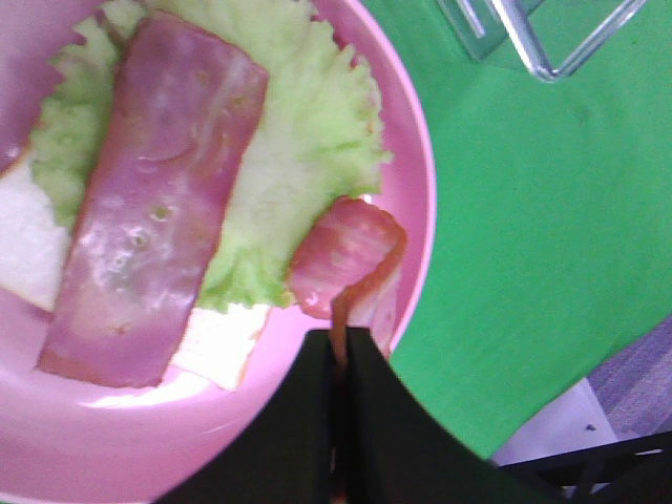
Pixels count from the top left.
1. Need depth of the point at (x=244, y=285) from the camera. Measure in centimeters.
19.0
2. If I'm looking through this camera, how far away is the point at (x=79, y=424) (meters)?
0.197
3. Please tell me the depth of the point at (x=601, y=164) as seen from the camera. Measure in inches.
11.1
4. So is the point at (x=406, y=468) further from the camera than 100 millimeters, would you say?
no
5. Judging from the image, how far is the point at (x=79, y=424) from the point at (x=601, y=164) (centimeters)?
27.7
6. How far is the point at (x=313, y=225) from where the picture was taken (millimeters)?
198
